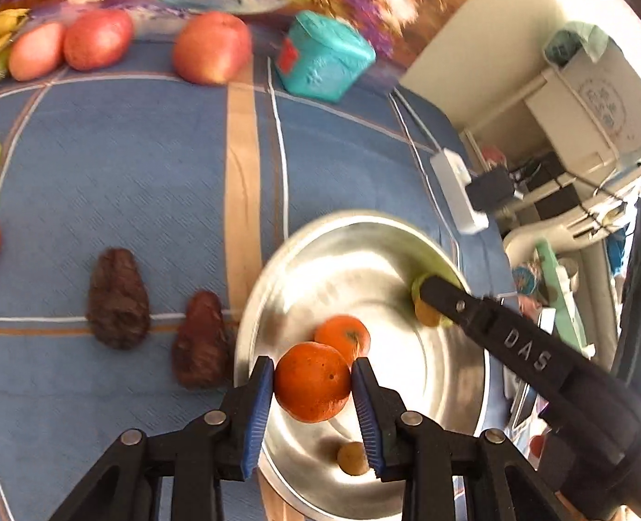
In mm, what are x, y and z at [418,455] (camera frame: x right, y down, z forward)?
(25, 47, 54)

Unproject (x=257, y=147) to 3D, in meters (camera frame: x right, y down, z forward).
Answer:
(-0.050, -0.092, 0.213)

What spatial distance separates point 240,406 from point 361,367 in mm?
49

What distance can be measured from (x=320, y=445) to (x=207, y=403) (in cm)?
8.1

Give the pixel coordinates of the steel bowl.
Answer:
(443, 380)

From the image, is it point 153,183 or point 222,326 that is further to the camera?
point 153,183

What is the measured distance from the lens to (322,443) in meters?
0.163

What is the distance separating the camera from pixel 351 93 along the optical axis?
336mm

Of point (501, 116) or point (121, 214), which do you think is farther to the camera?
point (501, 116)

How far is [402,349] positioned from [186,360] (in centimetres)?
17.3

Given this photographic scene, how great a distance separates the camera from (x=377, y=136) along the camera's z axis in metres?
0.315

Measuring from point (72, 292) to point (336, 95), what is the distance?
31.7cm

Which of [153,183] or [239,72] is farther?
[239,72]

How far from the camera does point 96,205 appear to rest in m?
0.142

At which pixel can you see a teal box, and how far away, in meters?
[325,58], 0.232 meters

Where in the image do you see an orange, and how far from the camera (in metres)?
[312,381], 0.104 metres

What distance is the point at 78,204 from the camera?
0.135m

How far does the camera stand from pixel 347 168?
0.840 feet

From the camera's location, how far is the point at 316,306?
199 millimetres

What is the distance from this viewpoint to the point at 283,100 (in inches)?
10.18
